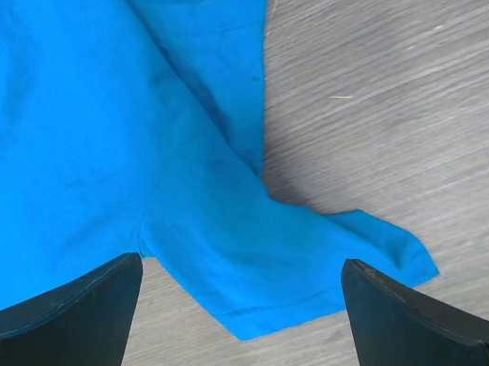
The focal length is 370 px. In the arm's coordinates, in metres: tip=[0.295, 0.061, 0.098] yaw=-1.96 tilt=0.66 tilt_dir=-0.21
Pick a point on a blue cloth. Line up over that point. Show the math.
Blue cloth: pixel (104, 117)
Where the gripper would land: (259, 223)
Error right in the image ≈ -0.094 m
Error up in the image ≈ 0.063 m
Image right, in the arm's axes = (cos(yaw), sin(yaw)) = (cos(-1.96), sin(-1.96)) = (-0.379, -0.925)
Image up, in the arm's axes = (-sin(yaw), cos(yaw)) = (0.925, -0.379)
Move = error right · image right + error up · image up = -0.094 · (-0.379, -0.925) + 0.063 · (0.925, -0.379) = (0.094, 0.063) m
New position = tip + move = (0.295, 0.061) + (0.094, 0.063) = (0.389, 0.124) m
Length of the move = √(0.094² + 0.063²) = 0.113 m
Lined up already (within 0.02 m)? 0.113 ≥ 0.02, so no
